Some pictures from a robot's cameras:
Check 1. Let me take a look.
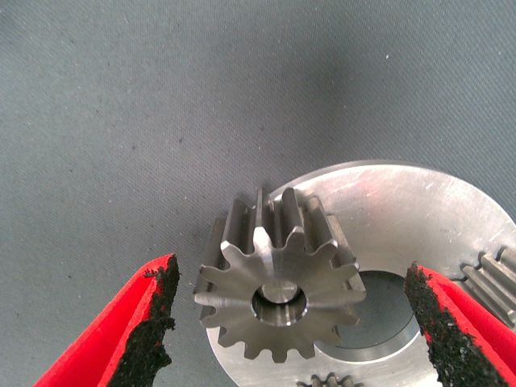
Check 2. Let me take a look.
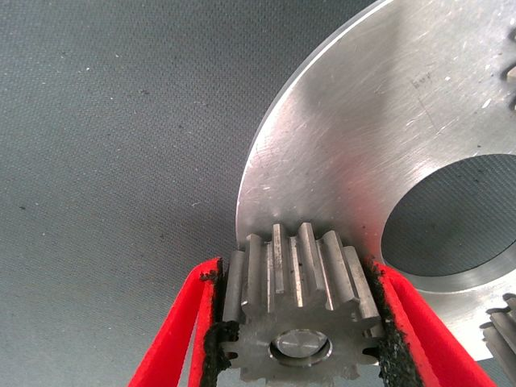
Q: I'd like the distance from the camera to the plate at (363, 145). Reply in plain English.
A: Around 81 millimeters.
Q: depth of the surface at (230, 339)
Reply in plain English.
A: The surface at (230, 339) sits about 78 millimeters away.
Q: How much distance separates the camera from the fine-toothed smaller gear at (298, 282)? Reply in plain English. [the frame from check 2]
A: About 76 millimeters.
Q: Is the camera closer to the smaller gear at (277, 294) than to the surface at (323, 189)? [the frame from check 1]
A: yes
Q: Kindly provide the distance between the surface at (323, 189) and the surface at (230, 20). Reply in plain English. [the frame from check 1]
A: Looks like 65 millimeters.
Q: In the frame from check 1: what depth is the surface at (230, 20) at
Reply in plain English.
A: Estimated at 101 millimeters.
